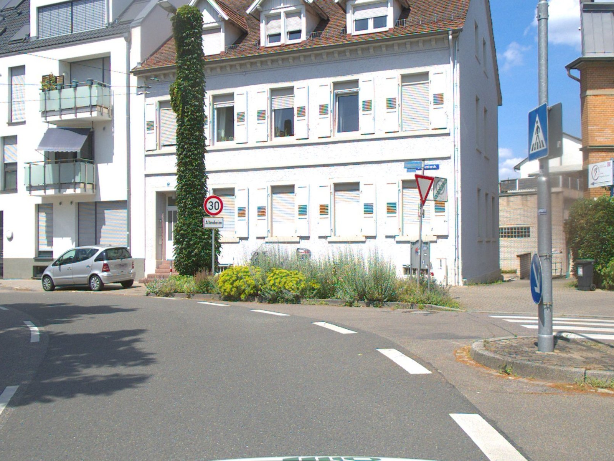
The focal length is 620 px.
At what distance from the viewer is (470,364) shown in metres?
7.34

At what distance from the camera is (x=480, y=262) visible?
83.2 feet

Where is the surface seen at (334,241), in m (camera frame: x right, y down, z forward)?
(1.02, 0.37, 22.91)

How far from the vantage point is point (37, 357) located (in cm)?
800

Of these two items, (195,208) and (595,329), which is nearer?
(595,329)

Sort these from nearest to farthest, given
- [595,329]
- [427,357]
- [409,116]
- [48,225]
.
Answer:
1. [427,357]
2. [595,329]
3. [409,116]
4. [48,225]

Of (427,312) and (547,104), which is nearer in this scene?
(547,104)

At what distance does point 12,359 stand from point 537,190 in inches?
1897

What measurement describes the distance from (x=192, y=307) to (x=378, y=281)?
4.48 metres

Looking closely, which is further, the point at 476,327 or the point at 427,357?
the point at 476,327

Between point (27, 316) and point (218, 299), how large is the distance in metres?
5.56

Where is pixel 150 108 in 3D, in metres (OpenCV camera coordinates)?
(-6.58, -4.90, 25.92)

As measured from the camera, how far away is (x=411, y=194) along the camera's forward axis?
22.1m

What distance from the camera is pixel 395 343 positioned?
874cm

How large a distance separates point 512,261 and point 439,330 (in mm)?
36824

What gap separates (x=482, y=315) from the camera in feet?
42.7

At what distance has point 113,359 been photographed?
7.71 m

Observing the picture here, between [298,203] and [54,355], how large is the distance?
51.7 ft

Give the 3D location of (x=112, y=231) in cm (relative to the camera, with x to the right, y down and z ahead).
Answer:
(-847, 6, 2682)

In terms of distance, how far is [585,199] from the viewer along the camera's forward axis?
66.5ft

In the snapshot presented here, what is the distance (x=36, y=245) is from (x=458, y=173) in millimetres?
19092

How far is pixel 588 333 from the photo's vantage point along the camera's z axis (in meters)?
9.62

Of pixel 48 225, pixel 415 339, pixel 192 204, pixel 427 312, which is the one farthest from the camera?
pixel 48 225
